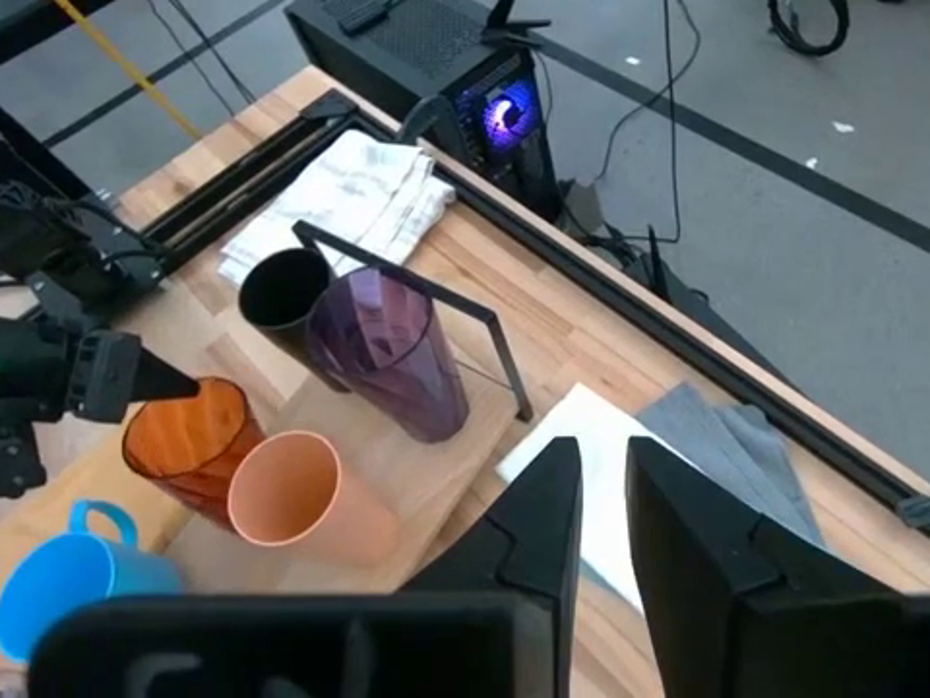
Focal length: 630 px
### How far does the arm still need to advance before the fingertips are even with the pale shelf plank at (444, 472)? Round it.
37 cm

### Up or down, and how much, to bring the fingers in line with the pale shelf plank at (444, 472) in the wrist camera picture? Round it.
down 23 cm

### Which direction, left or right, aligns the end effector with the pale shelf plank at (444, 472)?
left

